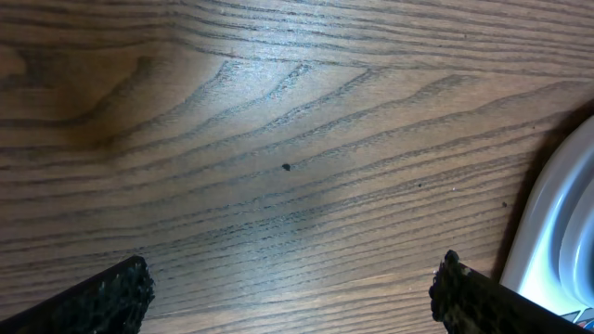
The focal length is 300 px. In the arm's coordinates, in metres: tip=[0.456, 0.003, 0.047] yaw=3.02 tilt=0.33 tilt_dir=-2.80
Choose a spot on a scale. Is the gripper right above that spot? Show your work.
Scale: pixel (549, 264)
Spot straight below the gripper: (263, 205)
Error right in the picture ≈ 0.183 m
Error up in the picture ≈ -0.057 m
Picture right, in the arm's axes = (cos(yaw), sin(yaw)) = (cos(3.02), sin(3.02)) = (-0.993, 0.121)
Picture up, in the arm's axes = (-sin(yaw), cos(yaw)) = (-0.121, -0.993)
Move = error right * picture right + error up * picture up = 0.183 * (-0.993, 0.121) + (-0.057) * (-0.121, -0.993) = (-0.175, 0.079) m
New position = tip + move = (0.456, 0.003) + (-0.175, 0.079) = (0.281, 0.082) m
Distance to move = sqrt((-0.175)^2 + 0.079^2) = 0.192 m
Lined up (within 0.02 m)? 0.192 >= 0.02, so no
